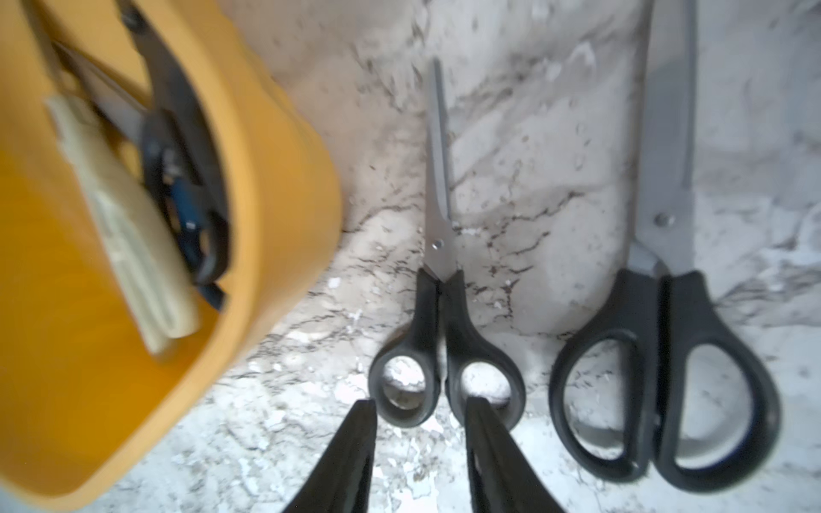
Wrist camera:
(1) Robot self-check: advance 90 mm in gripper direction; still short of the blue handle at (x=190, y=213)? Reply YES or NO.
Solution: NO.
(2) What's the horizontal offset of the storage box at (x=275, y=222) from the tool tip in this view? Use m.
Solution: left 0.032
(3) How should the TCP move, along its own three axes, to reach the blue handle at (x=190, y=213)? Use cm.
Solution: left 9.1, up 5.0, forward 4.8
